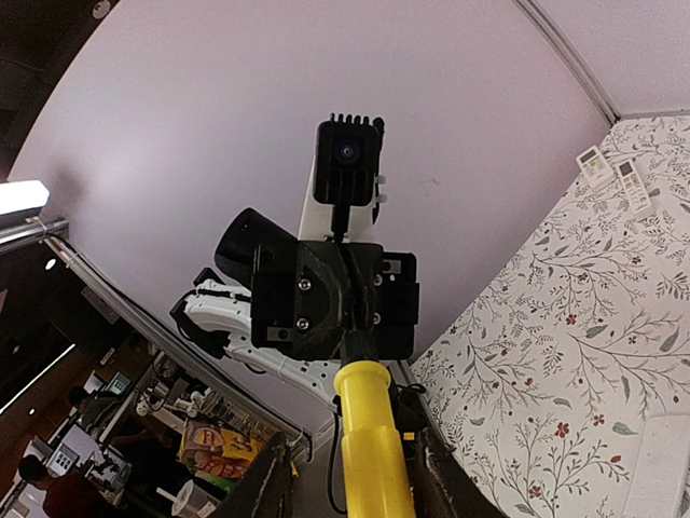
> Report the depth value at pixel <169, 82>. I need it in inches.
22.5 inches
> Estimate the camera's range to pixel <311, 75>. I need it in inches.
23.6 inches
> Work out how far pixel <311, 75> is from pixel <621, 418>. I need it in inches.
26.8 inches
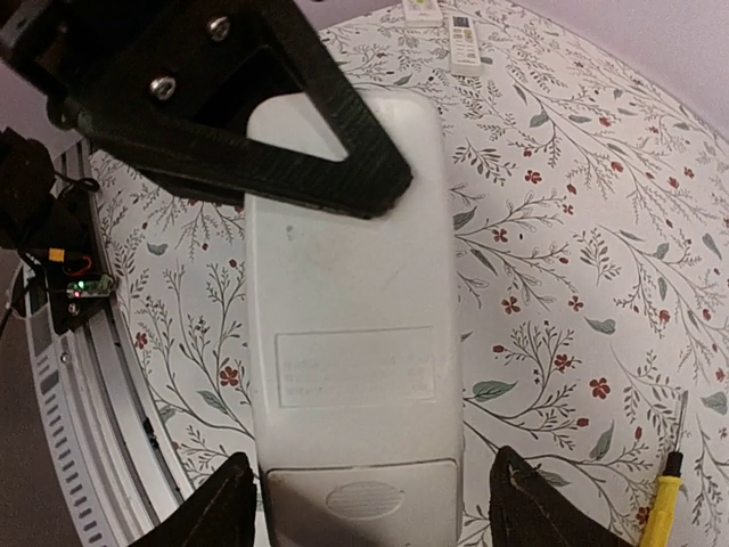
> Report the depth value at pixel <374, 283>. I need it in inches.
3.6 inches
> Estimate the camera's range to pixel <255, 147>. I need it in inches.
3.3 inches
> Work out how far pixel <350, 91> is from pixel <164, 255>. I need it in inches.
11.8 inches
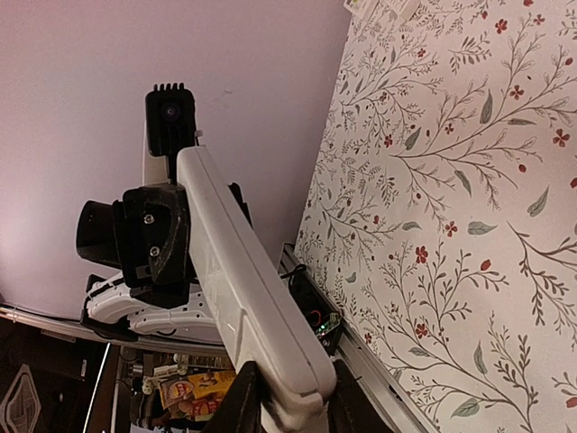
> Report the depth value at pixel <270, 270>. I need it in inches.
3.7 inches
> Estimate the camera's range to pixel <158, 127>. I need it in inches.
8.1 inches
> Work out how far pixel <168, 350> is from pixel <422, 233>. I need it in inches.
25.2 inches
